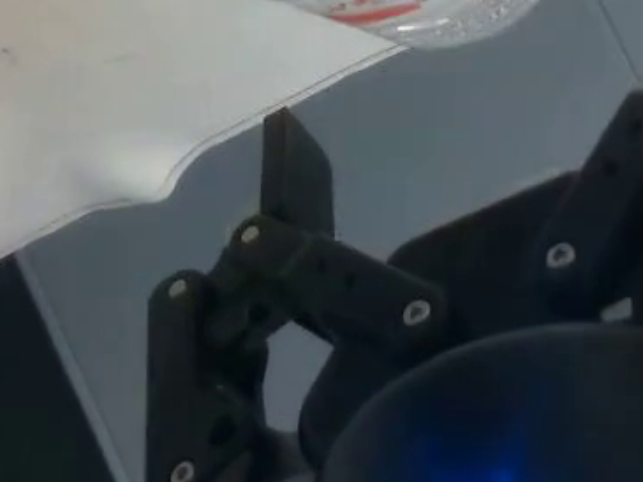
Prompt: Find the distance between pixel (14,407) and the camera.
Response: 125.7 cm

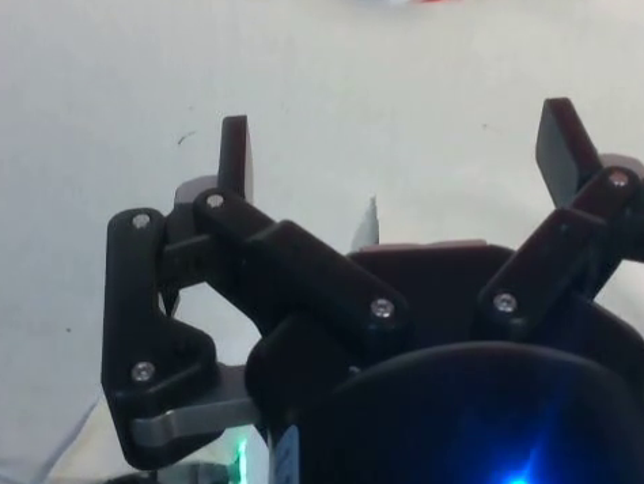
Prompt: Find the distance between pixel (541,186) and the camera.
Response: 66.4 cm

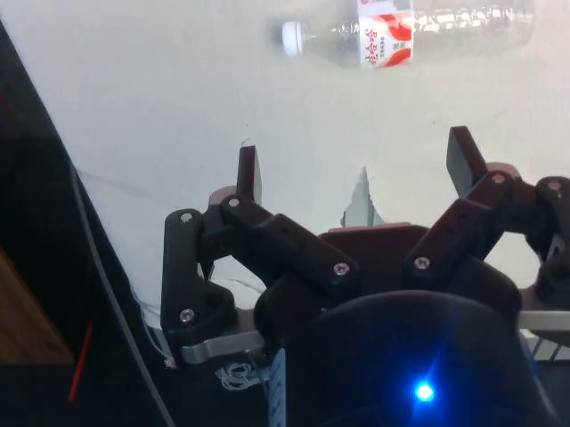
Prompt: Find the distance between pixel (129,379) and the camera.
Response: 115.3 cm

